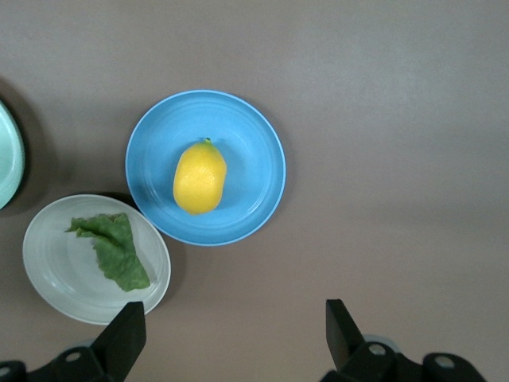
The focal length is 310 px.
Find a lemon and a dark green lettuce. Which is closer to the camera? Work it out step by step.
Lemon: at (200, 174), depth ~ 34.4 cm
Dark green lettuce: at (121, 266), depth ~ 41.9 cm
Depths: 34.4 < 41.9
Closer to the camera: lemon
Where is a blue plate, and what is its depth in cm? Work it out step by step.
Position in the image: (189, 117)
Edge pixels: (126, 167), (285, 167)
Size in the image = 285 - 126 = 159 px
True size ~ 19.6 cm
Distance from the camera = focal length * true size / size in the image = 310 * 19.6 / 159 = 38.2 cm
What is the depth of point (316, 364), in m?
0.50
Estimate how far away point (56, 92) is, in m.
0.38
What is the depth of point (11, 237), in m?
0.43
